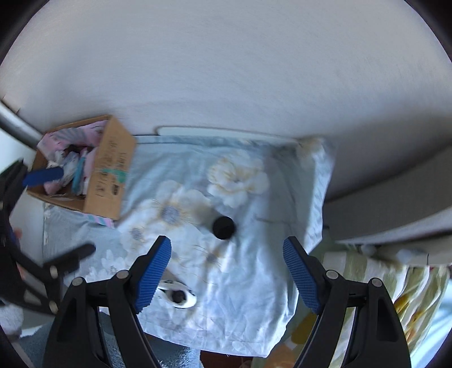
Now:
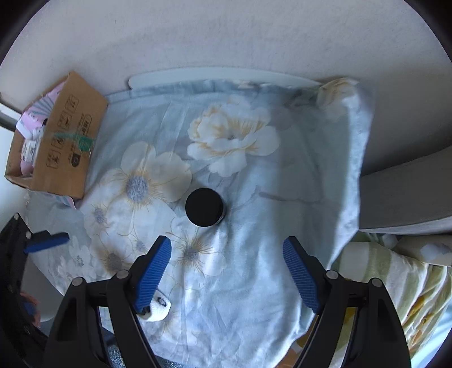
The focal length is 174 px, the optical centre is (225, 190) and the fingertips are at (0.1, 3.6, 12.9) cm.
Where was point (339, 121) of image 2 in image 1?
[308, 170]
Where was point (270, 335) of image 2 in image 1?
[268, 317]
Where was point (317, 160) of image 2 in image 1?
[294, 195]
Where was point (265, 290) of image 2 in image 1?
[261, 281]
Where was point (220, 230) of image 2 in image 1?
[231, 242]
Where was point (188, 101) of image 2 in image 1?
[206, 151]
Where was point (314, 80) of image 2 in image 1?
[295, 139]
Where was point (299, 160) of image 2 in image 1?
[282, 195]
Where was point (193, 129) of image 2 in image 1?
[211, 174]
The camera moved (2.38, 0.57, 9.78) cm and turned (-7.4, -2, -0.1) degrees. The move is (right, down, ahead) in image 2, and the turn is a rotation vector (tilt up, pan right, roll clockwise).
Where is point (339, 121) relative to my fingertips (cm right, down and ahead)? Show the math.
Match in image 1: (308, 170)
Lens distortion: too large to triangulate
Depth by eye ≈ 13.7 cm
Right of the camera ≈ 11.5 cm
Down from the camera ≈ -7.0 cm
From the fingertips = (right, down, depth) - fingertips = (11.5, -7.0, 13.7) - (0.1, 3.6, 12.9) = (11.4, -10.6, 0.8) cm
Between the fingers? no
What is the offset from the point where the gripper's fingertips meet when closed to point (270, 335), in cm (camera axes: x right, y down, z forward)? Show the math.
Match in image 1: (268, 317)
Lens distortion: too large to triangulate
Depth by eye ≈ 14.2 cm
Right of the camera ≈ 5.2 cm
Down from the camera ≈ 16.5 cm
From the fingertips = (right, down, depth) - fingertips = (5.2, 16.5, 14.2) - (0.1, 3.6, 12.9) = (5.1, 12.9, 1.3) cm
Between the fingers? no
